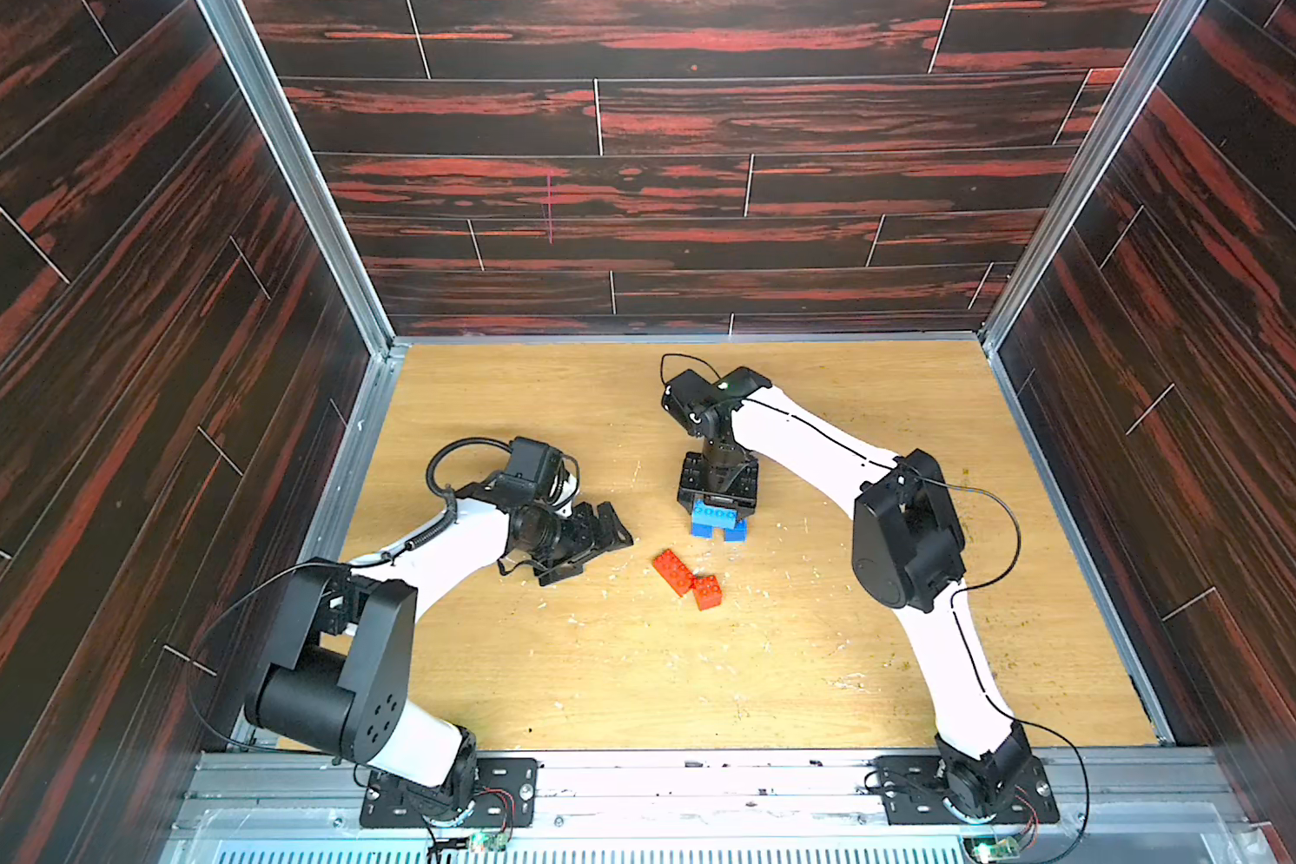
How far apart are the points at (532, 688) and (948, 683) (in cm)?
50.8
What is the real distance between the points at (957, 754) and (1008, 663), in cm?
24.7
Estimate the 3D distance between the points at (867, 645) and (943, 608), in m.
0.301
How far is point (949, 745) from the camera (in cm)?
66.8
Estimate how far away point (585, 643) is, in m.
0.872
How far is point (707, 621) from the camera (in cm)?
88.9
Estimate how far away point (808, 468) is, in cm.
63.5
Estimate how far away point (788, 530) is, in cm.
97.0
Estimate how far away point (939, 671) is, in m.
0.623
